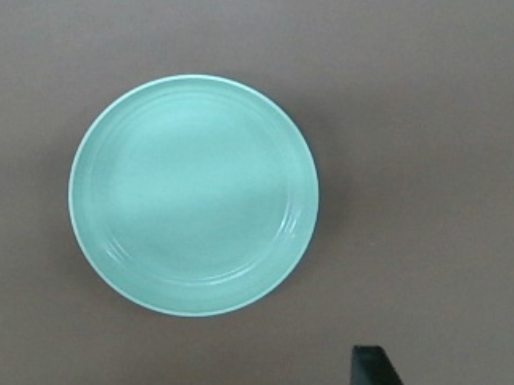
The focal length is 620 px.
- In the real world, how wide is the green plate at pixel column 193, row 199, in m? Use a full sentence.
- Measured across, the green plate at pixel column 193, row 199 comes to 0.199 m.
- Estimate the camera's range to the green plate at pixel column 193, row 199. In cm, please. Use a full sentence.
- Seen from the camera, the green plate at pixel column 193, row 199 lies at a depth of 51.0 cm.
